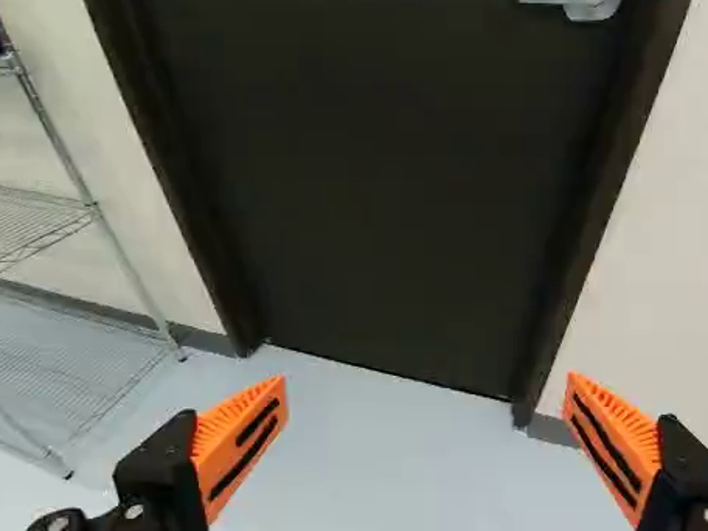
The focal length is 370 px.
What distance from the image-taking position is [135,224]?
114.8cm

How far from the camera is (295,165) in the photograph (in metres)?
0.887

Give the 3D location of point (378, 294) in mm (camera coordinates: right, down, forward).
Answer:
(65, 78, 995)

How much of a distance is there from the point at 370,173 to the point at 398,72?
0.660ft

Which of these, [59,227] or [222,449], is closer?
[222,449]

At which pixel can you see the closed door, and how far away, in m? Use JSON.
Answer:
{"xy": [371, 143], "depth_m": 0.779}

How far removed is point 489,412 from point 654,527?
0.998 m

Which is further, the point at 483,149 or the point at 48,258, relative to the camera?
the point at 48,258

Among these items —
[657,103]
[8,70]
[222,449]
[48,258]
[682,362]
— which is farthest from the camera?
[48,258]

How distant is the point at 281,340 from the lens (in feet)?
4.247

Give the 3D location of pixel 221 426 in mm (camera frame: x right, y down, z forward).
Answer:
(-48, 59, 140)

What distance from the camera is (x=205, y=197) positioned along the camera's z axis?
1013mm

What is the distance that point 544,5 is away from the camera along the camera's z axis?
540mm

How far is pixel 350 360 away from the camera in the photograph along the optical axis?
47.33 inches

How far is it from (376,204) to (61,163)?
0.837 metres

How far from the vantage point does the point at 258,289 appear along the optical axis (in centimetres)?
118.5

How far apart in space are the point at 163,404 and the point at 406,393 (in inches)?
27.74

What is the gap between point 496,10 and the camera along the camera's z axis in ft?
1.876
